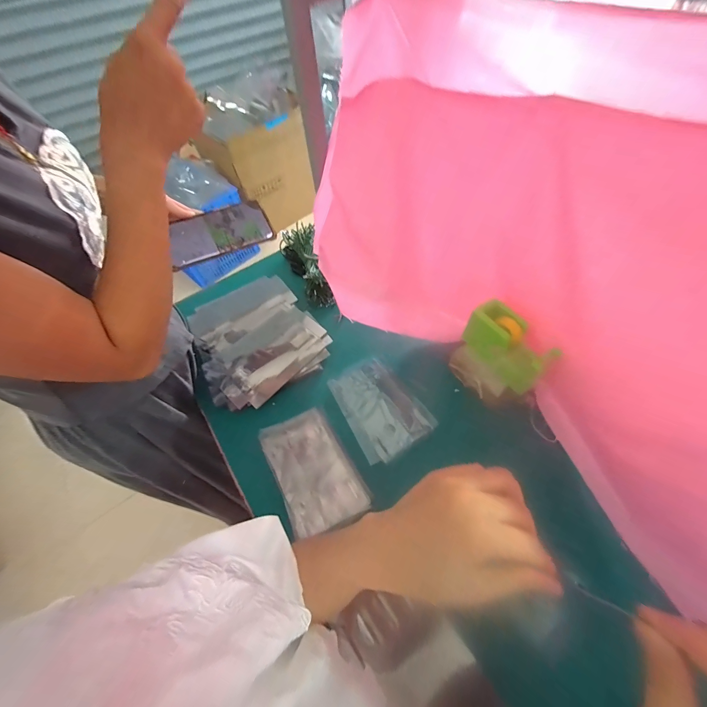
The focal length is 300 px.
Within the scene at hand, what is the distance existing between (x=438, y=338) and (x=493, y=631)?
410 millimetres

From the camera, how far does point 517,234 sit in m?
0.446

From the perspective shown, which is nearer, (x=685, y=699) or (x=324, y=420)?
(x=685, y=699)

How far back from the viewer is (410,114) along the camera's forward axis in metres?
0.460

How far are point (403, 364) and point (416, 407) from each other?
8.1cm

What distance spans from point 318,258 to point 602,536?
0.629 metres

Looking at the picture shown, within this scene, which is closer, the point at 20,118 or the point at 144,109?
the point at 144,109

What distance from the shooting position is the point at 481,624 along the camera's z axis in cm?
37.4

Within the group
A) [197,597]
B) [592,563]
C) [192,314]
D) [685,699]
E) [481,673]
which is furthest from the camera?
[192,314]

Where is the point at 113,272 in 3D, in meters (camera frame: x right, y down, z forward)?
(-0.235, -0.079, 0.290)

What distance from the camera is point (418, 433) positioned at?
484 mm

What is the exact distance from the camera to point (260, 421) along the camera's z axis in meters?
0.504

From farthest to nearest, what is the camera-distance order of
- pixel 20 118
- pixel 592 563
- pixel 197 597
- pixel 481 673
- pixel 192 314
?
pixel 192 314
pixel 592 563
pixel 481 673
pixel 20 118
pixel 197 597

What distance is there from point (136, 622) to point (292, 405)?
0.345 meters

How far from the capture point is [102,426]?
1.385 ft

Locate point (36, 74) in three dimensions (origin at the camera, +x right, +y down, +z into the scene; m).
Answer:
(-0.364, -0.320, 0.340)

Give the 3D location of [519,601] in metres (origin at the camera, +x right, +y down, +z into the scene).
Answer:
(0.204, 0.305, 0.365)

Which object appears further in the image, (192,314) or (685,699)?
(192,314)

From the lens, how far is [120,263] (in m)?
0.291

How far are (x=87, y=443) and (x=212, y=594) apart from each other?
34.9cm

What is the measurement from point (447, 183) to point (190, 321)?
0.554 meters

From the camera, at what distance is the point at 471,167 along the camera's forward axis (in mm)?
450

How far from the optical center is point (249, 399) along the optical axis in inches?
20.25
